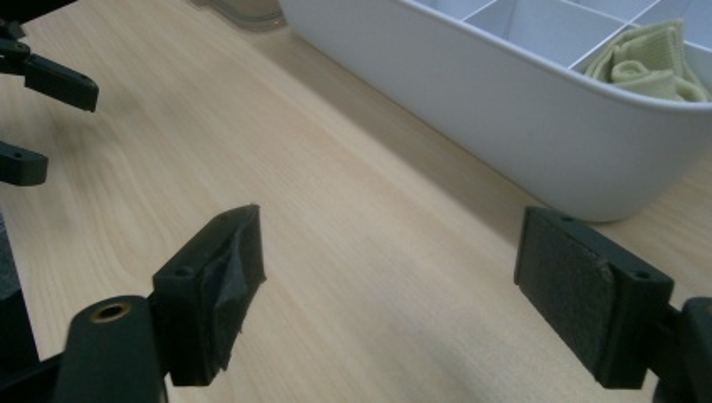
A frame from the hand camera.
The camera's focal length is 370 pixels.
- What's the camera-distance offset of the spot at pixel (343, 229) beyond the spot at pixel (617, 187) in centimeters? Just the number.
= 4.5
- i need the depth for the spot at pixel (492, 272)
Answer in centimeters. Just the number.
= 16.8
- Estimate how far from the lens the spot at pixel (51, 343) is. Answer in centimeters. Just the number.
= 17.9
